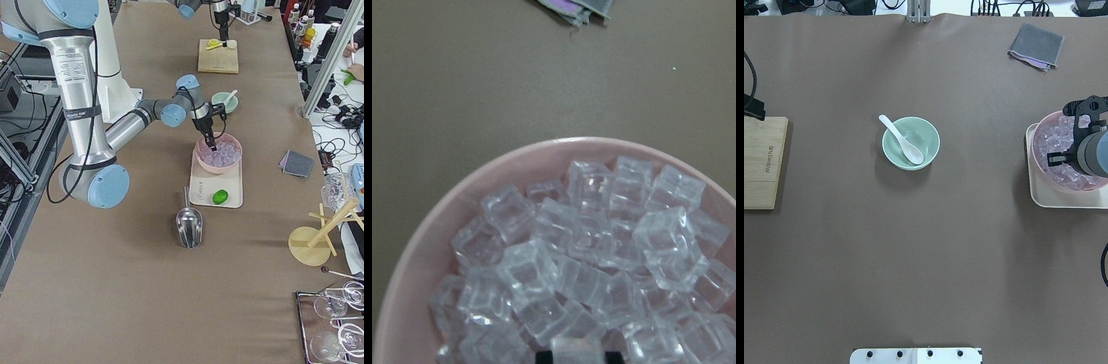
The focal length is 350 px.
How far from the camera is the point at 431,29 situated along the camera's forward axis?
323 mm

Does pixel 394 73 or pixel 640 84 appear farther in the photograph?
pixel 640 84

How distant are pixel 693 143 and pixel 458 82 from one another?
0.223 metres

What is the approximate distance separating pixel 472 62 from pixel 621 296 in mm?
239

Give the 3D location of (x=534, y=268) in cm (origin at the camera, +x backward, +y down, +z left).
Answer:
(-17.1, 4.2, 1.0)

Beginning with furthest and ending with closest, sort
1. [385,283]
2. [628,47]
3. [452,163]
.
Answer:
[628,47], [452,163], [385,283]

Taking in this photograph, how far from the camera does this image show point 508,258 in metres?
0.178

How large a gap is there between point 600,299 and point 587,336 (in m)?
0.020

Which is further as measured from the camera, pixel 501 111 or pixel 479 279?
pixel 501 111

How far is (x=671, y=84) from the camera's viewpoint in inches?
13.90

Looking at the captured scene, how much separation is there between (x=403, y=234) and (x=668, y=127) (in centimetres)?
24.9

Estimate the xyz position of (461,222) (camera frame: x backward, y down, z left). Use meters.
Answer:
(-0.187, 0.022, 0.050)

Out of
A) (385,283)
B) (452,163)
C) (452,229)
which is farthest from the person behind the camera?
(452,163)

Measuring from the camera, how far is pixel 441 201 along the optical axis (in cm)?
16.3

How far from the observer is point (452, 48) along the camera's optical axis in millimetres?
319

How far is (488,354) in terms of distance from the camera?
0.589 ft

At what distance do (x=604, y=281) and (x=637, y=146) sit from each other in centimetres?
7.7

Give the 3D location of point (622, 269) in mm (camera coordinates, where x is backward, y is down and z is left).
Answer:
(-200, 50, -39)

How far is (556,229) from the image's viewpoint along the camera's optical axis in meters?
0.187

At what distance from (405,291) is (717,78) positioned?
354 millimetres

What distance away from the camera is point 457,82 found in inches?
12.10

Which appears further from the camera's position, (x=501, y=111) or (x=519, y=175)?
(x=501, y=111)

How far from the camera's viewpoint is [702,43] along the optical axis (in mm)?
382
